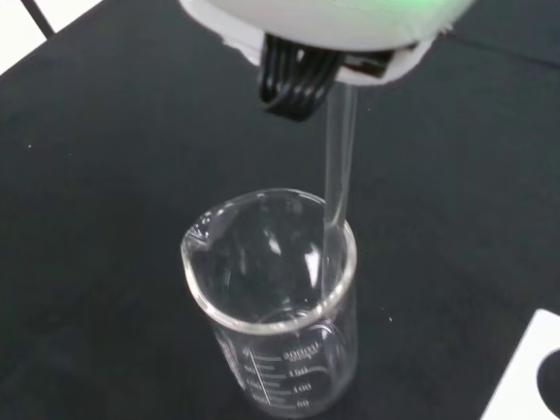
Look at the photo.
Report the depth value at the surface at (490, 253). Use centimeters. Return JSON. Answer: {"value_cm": 32.7}
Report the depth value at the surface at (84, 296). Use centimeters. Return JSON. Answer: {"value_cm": 34.5}
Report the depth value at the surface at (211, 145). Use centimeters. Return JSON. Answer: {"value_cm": 41.2}
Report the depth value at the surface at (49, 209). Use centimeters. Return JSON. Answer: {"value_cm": 39.4}
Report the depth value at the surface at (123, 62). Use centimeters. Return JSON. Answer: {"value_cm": 48.7}
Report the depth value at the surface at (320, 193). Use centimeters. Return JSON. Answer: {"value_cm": 37.1}
